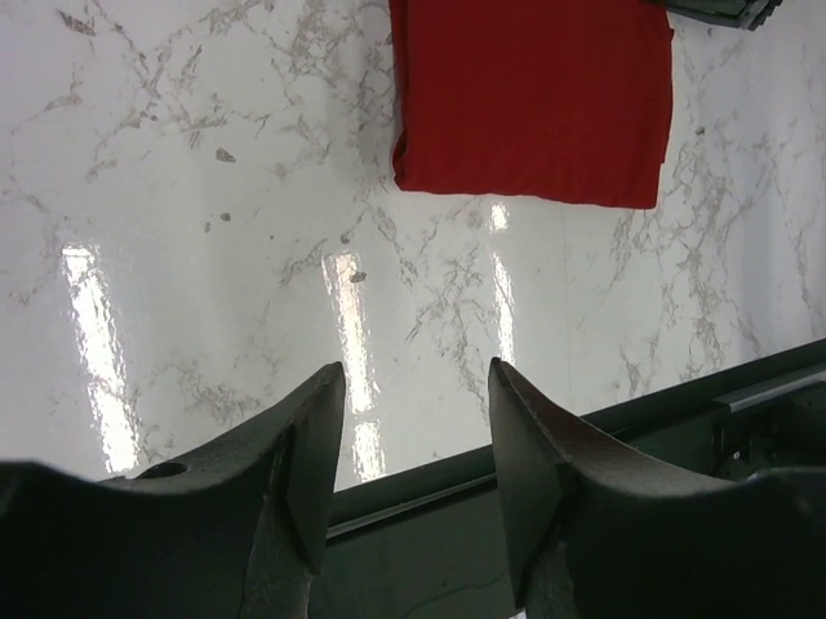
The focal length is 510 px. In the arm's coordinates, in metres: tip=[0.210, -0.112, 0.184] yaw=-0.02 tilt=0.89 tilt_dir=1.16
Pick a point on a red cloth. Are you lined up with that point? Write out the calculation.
Red cloth: pixel (534, 97)
Going straight down, the gripper lands at: (296, 323)
Error right in the picture ≈ 0.150 m
Error up in the picture ≈ 0.144 m
Picture right, in the arm's axes = (cos(yaw), sin(yaw)) = (cos(-0.02), sin(-0.02)) = (1.000, -0.020)
Picture up, in the arm's axes = (-sin(yaw), cos(yaw)) = (0.020, 1.000)
Move = error right · picture right + error up · picture up = 0.150 · (1.000, -0.020) + 0.144 · (0.020, 1.000) = (0.153, 0.141) m
Goal = tip + move = (0.210, -0.112) + (0.153, 0.141) = (0.363, 0.029) m
Distance to move = √(0.153² + 0.141²) = 0.208 m
Lined up (within 0.02 m)? 0.208 ≥ 0.02, so no
